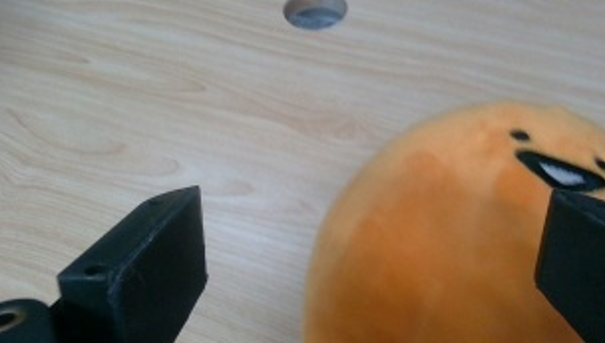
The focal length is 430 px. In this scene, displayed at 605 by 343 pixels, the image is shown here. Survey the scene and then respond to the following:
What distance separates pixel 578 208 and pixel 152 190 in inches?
9.01

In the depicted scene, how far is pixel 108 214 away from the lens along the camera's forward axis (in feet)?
0.835

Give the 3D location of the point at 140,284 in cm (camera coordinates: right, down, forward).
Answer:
(-2.6, 1.8, 7.1)

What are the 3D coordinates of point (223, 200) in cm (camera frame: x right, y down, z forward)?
(-4.5, 1.7, 25.2)

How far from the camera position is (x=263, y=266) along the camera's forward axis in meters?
0.227

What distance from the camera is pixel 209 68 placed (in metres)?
0.315

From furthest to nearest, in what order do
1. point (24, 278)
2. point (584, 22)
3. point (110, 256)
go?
point (584, 22) → point (24, 278) → point (110, 256)

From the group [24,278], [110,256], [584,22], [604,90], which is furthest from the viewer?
[584,22]

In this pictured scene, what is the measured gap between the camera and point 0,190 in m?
0.272

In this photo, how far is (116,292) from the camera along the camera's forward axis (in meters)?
0.065

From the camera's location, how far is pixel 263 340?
0.674 ft

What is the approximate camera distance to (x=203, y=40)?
1.091 feet

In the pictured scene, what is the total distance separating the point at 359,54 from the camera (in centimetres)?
30.8

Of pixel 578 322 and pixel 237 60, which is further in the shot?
pixel 237 60

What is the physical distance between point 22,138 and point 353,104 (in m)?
0.217

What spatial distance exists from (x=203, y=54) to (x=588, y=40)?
0.898 feet

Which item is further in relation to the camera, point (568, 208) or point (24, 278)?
point (24, 278)

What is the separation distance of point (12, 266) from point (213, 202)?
113 millimetres

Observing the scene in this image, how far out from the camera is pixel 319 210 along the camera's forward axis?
0.242 m

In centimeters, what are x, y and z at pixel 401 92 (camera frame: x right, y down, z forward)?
(6.5, -5.2, 28.5)

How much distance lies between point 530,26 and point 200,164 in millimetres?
252

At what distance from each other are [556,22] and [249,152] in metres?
0.241

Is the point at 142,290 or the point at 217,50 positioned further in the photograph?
the point at 217,50
